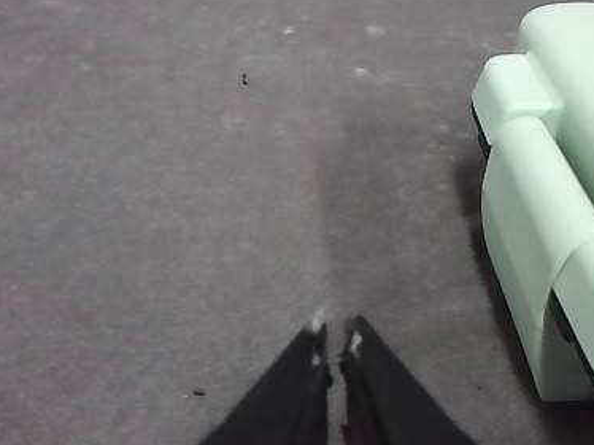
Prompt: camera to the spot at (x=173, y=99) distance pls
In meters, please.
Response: approximately 0.429 m

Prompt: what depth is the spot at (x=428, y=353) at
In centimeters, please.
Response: approximately 27.3 cm

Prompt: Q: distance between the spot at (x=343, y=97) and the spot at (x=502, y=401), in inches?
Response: approximately 9.0 in

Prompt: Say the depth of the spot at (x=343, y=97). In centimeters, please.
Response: approximately 43.3 cm

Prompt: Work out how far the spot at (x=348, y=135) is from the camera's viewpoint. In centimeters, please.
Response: approximately 39.8 cm

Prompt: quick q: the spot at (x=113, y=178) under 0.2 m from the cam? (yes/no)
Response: no

